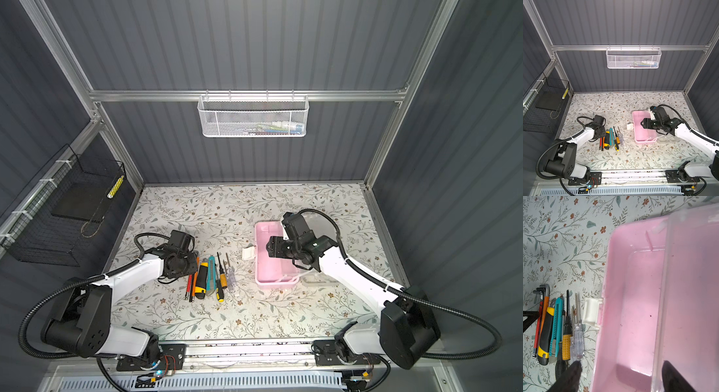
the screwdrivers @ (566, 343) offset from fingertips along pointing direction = 6 inches
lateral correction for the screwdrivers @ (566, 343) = left
